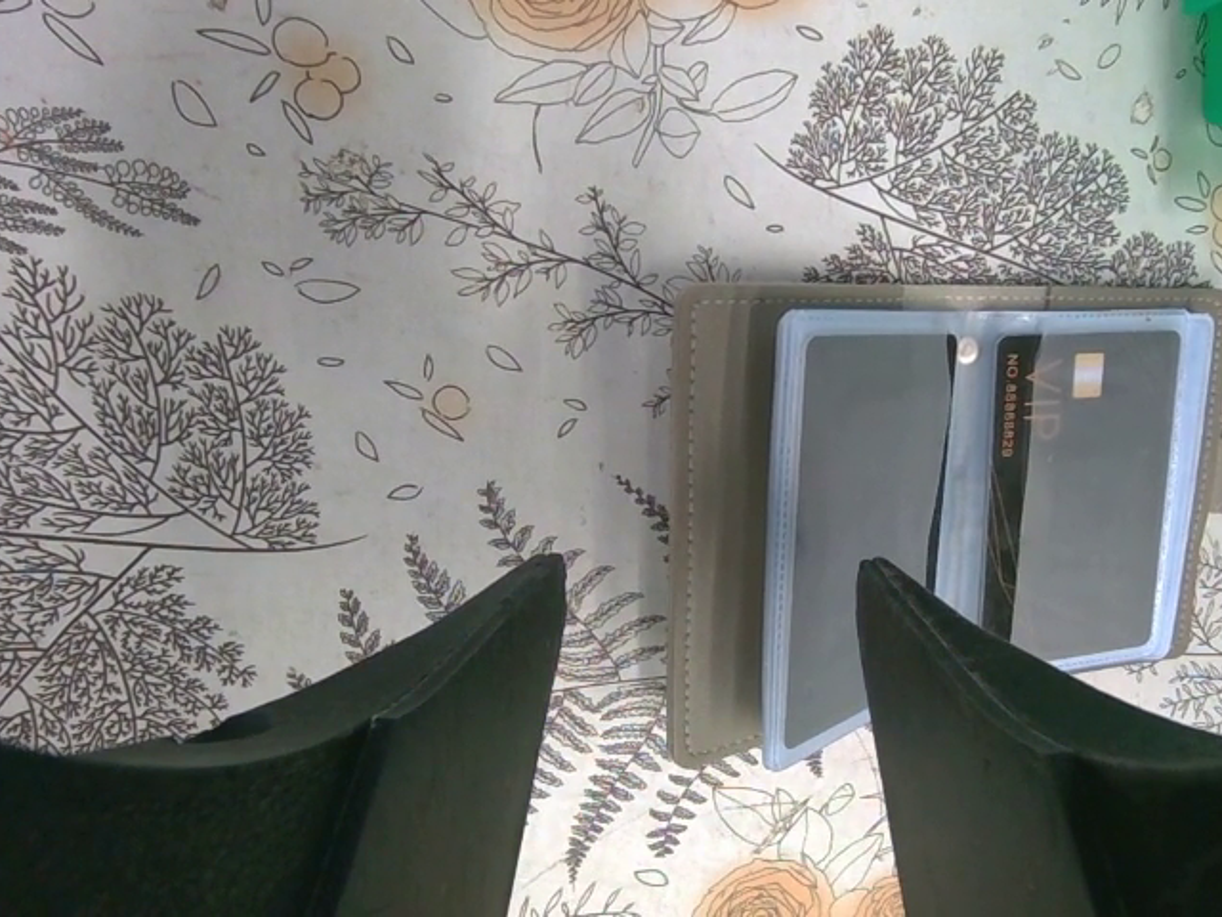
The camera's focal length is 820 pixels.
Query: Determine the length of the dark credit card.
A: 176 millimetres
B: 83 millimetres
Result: B
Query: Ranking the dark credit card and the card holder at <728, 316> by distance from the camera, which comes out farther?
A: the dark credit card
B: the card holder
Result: A
